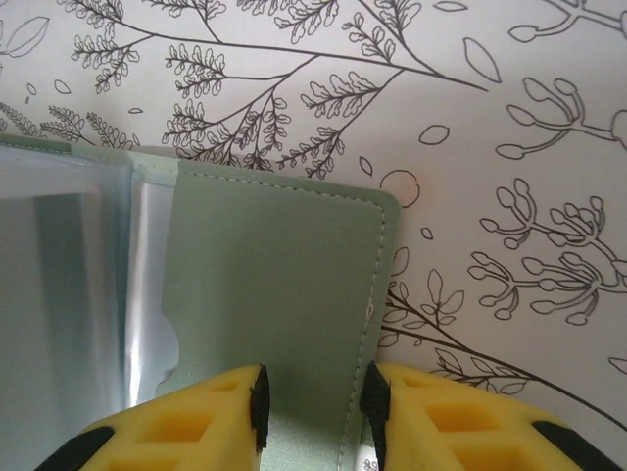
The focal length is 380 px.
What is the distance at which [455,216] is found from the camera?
0.277 feet

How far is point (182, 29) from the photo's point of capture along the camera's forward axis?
0.10 metres

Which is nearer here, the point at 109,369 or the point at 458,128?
the point at 458,128

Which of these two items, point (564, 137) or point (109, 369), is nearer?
point (564, 137)

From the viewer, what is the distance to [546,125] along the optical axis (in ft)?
0.25

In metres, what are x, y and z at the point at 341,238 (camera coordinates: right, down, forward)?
(0.006, 0.001, 0.091)

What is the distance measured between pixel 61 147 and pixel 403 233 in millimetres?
108

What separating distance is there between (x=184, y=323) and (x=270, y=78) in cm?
6.9

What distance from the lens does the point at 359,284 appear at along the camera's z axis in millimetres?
91

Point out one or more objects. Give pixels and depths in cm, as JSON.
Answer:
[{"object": "soft grey-green cover", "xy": [275, 274], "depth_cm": 9.6}]

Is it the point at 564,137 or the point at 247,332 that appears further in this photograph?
the point at 247,332

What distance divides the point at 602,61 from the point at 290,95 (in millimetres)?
64

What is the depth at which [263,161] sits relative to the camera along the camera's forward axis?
98 mm

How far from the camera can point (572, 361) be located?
80 mm

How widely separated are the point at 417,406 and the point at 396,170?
49mm

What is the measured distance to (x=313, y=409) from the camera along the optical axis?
0.320 ft

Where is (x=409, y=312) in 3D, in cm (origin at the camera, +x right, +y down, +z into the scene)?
(2.2, 1.8, 9.0)

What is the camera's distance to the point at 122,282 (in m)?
0.11
